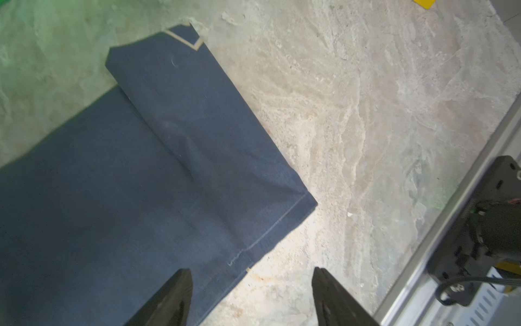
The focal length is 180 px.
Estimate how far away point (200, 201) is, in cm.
18.8
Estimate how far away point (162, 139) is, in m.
0.185
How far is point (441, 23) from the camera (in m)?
0.256
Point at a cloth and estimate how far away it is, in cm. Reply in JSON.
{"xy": [161, 185], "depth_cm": 18.3}
